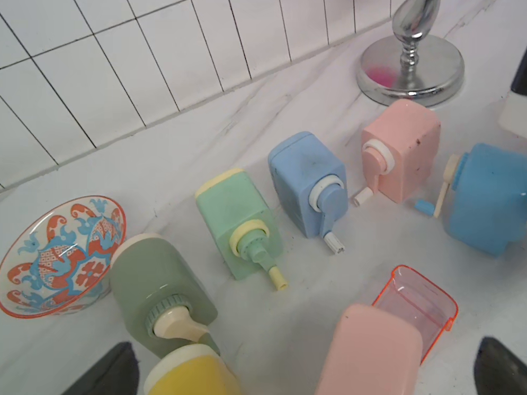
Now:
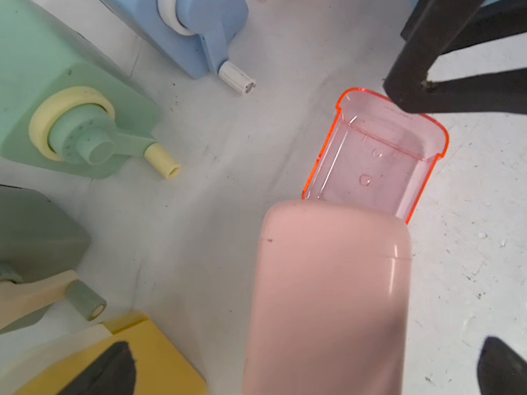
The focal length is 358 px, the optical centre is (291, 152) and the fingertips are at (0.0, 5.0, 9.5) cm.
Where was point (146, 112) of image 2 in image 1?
[277, 247]
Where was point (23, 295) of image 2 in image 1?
[189, 324]
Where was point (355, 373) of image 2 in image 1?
out of view
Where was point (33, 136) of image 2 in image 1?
[232, 238]
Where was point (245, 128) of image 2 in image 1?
[330, 275]
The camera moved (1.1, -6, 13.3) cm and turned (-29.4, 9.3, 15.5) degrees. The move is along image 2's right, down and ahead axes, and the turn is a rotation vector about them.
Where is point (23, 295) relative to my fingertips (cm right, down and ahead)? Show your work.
Match in image 1: (189, 324)
Lens distortion: small
With the camera's turn undone = (189, 324) rotated by (29.4, -9.3, -15.5) degrees = (162, 160)
Shift in x = 162 - 23 = 139 px
Pixels from centre = 162 - 291 = -129 px
Depth = (focal length * move right - pixels from centre * move ahead) / shift = (358 * 1.1 - (-129) * 13.3) / 139 = (393.8 - (-1715.7)) / 139 = 2109.5 / 139 = 15.2 cm
Right of the camera ≈ -11.5 cm
Down from the camera ≈ 5.7 cm
From the fingertips = (right, down, depth) - fingertips = (-11.5, 5.7, 15.2) - (0.0, 5.0, 9.5) = (-11.5, 0.7, 5.7) cm
Between the fingers? no
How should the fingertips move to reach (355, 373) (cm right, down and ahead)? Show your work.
Match in image 1: out of view, so can't triangulate
Depth ≈ 10.7 cm
Right of the camera ≈ 1.9 cm
Down from the camera ≈ 6.2 cm
From the fingertips = (right, down, depth) - fingertips = (1.9, 6.2, 10.7) - (0.0, 5.0, 9.5) = (1.9, 1.2, 1.2) cm
Between the fingers? maybe
